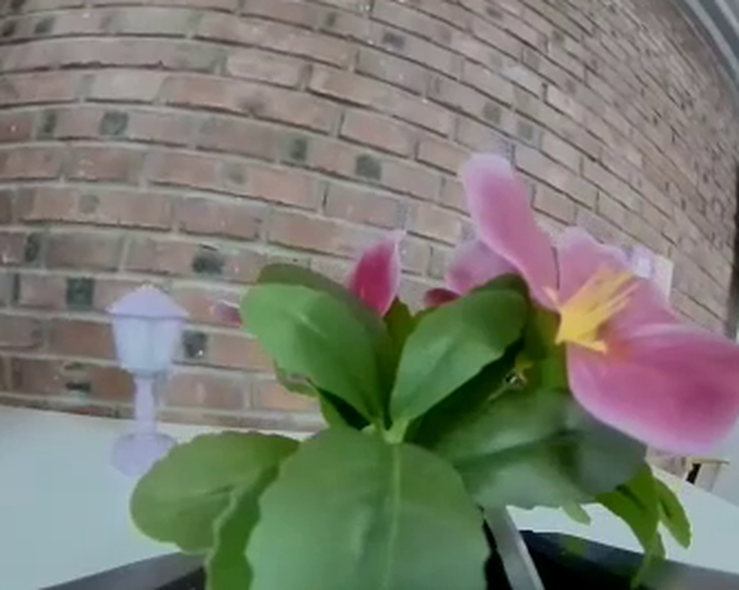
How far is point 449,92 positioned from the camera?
544 mm

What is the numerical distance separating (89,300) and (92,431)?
6.80 inches

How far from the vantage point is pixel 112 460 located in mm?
283

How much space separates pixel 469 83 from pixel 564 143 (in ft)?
0.785

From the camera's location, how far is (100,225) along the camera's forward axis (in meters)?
0.395

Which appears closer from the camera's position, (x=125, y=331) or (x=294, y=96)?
(x=125, y=331)

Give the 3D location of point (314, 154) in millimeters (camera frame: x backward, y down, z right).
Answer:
(-480, -204, -80)

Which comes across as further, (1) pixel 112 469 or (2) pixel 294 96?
(2) pixel 294 96

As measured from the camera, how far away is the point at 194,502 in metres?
0.067

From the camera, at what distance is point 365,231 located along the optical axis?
0.502 meters

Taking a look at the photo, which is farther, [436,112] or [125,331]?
[436,112]

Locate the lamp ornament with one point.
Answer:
[147, 380]

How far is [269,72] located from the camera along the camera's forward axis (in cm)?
46.0

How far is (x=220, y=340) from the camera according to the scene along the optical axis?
0.441 metres

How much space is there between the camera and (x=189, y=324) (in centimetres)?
42.9

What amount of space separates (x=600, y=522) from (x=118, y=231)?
0.706m

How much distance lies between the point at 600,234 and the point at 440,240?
41.3cm

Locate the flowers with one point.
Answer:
[411, 446]

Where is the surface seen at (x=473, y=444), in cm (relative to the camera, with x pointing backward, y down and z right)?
(-7.4, 3.6, 2.6)
